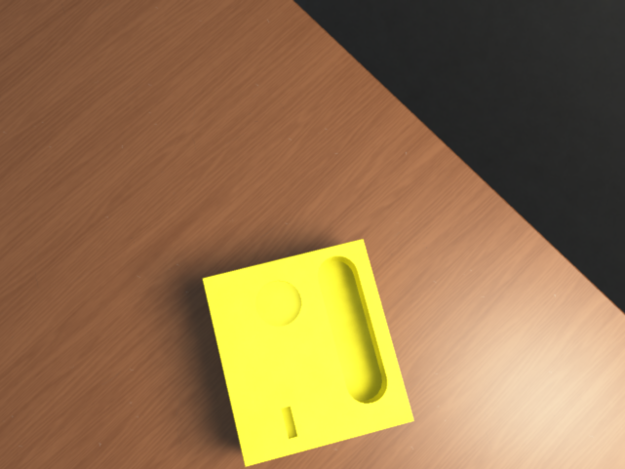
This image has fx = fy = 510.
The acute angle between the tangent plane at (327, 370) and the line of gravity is 90 degrees.
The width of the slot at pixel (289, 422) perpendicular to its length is 0.8 cm.
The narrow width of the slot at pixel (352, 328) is 3.4 cm.
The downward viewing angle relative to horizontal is 77 degrees.
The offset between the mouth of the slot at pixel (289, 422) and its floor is 0.7 cm.
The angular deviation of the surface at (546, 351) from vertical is 90 degrees.
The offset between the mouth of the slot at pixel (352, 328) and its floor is 2.4 cm.
